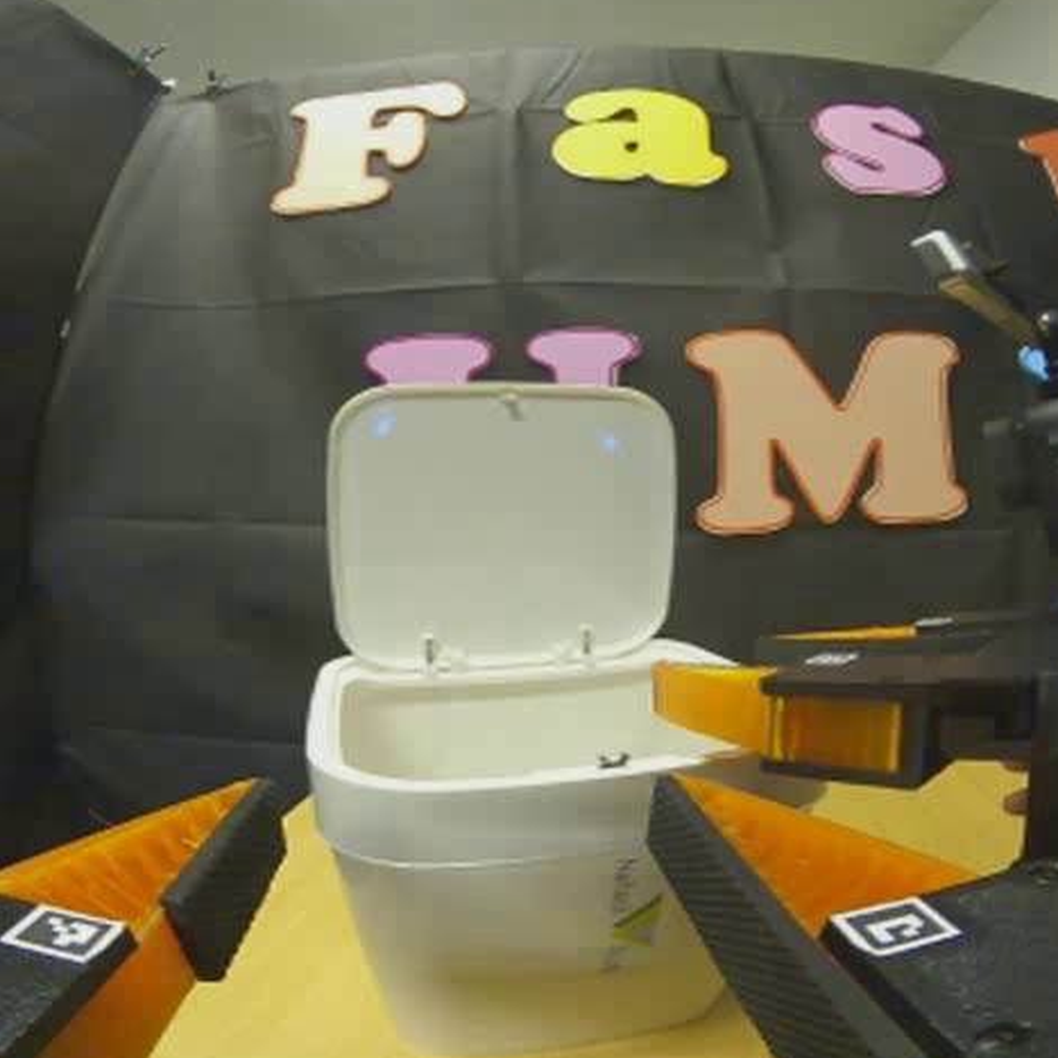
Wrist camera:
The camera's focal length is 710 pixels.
[request] What depth does the camera see the lid at? Tell me briefly.
[reply] Estimated at 39.0 cm.
[request] How far off is the white bin located at (495, 746) from the lid located at (504, 485)? Tell me briefly.
[reply] That's roughly 17.0 cm.
[request] How wide is the lid, so I know how far to open the claw? Tell me briefly.
[reply] 19.7 cm, roughly.
